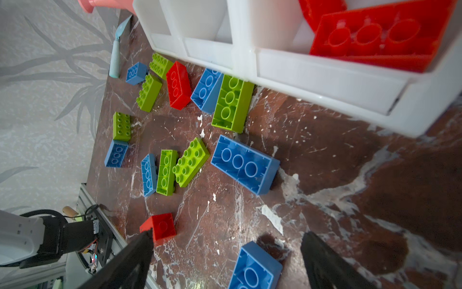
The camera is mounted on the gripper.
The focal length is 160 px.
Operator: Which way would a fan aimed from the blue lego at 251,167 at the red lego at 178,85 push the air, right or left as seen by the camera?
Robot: left
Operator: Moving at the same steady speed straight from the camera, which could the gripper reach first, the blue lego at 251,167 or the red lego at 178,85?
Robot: the blue lego
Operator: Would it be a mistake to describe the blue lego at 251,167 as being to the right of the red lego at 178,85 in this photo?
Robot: no
